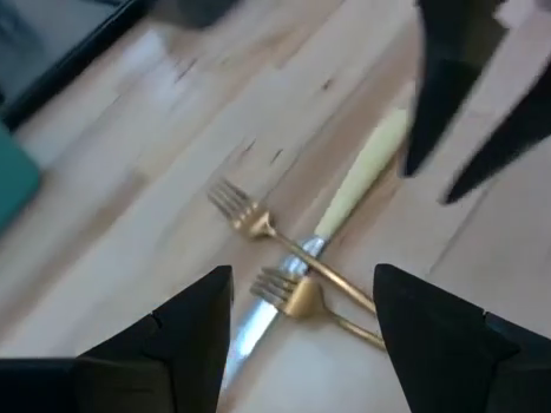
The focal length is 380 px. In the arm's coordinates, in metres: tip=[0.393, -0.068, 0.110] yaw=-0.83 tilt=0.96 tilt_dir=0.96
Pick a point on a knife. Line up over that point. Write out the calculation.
Knife: pixel (341, 207)
Where the gripper would land: (353, 365)
Offset right in the image ≈ 0.004 m
Offset up in the image ≈ 0.099 m
Image right, in the arm's axes = (cos(yaw), sin(yaw)) = (cos(-0.83), sin(-0.83)) = (0.675, -0.738)
Image up, in the arm's axes = (-sin(yaw), cos(yaw)) = (0.738, 0.675)
Move = offset right · image right + offset up · image up = 0.004 · (0.675, -0.738) + 0.099 · (0.738, 0.675) = (0.076, 0.064) m
New position = tip + move = (0.393, -0.068) + (0.076, 0.064) = (0.469, -0.004) m
Length of the move = √(0.076² + 0.064²) = 0.099 m
Lined up before the move (within 0.02 m)? 0.099 ≥ 0.02, so no
